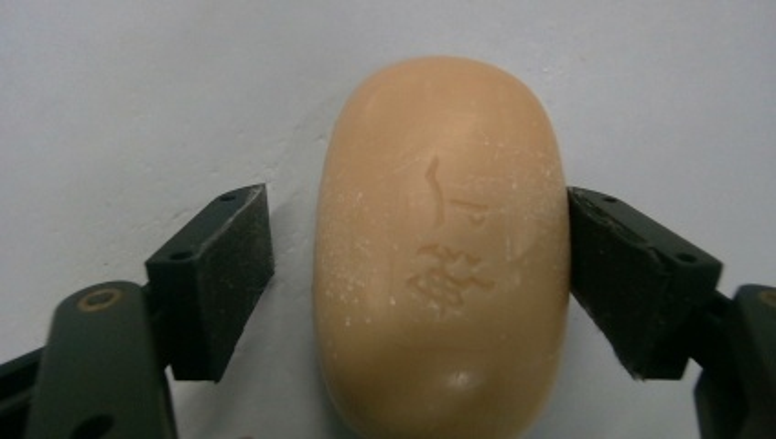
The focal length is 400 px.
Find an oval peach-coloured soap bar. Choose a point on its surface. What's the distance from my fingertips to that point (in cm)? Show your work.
Where the fingertips would meet: pixel (405, 202), depth ≈ 10.8 cm
Oval peach-coloured soap bar: pixel (443, 235), depth ≈ 7.3 cm
Forward = object depth - fingertip depth = 7.3 - 10.8 = -3.5 cm
Right of the fingertips ≈ 0.6 cm
Down from the fingertips ≈ 0.7 cm
Distance = sqrt(forward^2 + right^2 + down^2) = sqrt((-3.5)^2 + 0.6^2 + 0.7^2) = 3.6 cm
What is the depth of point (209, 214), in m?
0.081
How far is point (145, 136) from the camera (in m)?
0.111
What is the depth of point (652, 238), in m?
0.073
